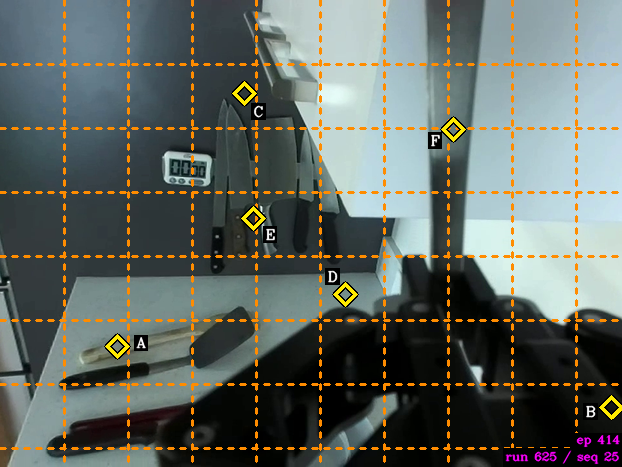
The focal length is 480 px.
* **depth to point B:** 0.079 m
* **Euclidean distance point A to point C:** 0.495 m
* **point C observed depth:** 0.877 m
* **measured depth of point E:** 1.001 m
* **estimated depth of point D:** 1.048 m
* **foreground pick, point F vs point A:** point F
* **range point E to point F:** 0.898 m
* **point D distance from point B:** 0.975 m
